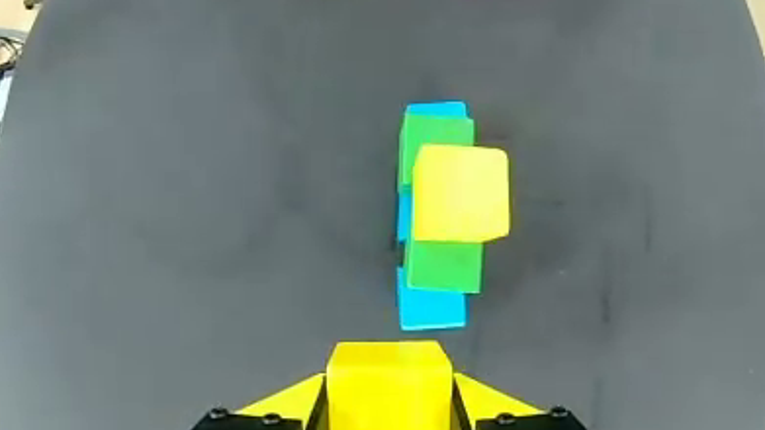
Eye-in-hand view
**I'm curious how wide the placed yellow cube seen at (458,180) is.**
Around 0.032 m, I'd say.

